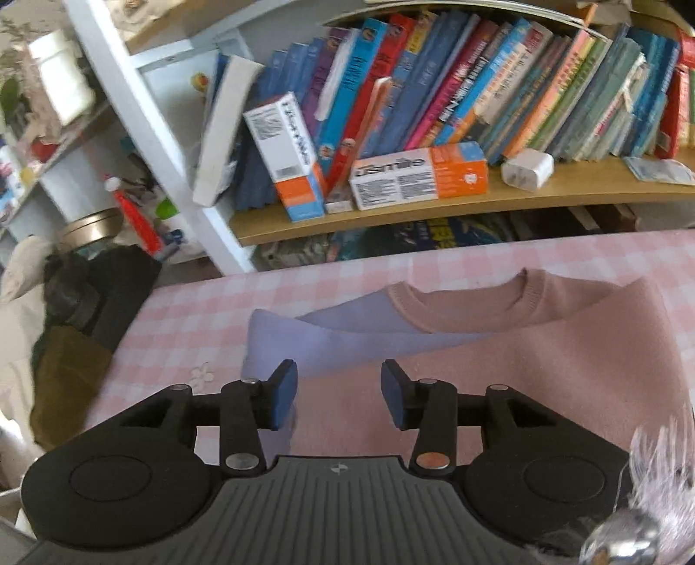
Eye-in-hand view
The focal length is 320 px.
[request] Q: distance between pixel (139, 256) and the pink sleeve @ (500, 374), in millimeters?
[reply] About 542mm, straight-line.
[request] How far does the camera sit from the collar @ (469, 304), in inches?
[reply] The camera is 10.0in from the collar @ (469, 304).
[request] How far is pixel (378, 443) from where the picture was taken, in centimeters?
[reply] Somewhere near 18.9cm.
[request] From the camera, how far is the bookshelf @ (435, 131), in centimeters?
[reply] 31.4cm from the camera.
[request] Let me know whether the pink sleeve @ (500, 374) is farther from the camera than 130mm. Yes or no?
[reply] Yes.
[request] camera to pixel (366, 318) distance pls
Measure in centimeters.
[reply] It's roughly 27.6cm from the lens.
